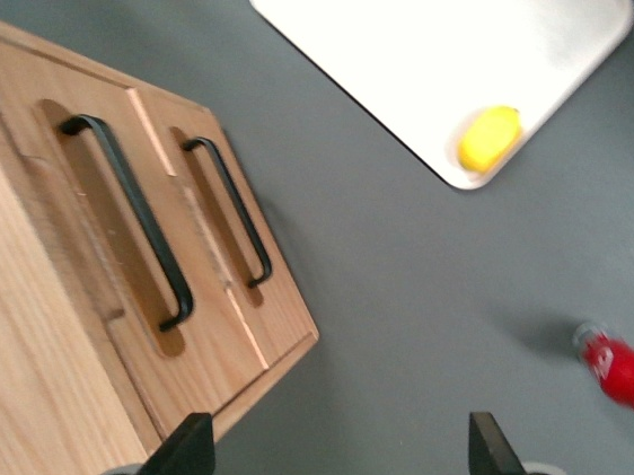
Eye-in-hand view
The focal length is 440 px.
1. In which lateral direction, left or right, does the red bottle sit relative to the gripper?
right
2. is the lemon left of the jaws
Return a boolean.
False
3. What is the forward (approach-axis) distance from the jaw tips to the lemon, in centimeters? A rough figure will do.
34
4. How far in front of the end effector tip, along its axis, is the red bottle, in centimeters? A rough figure will do.
25
5. In a straight line, how far is the handle at pixel [77, 123] from the fingertips, in centimeters? A rough figure will do.
30
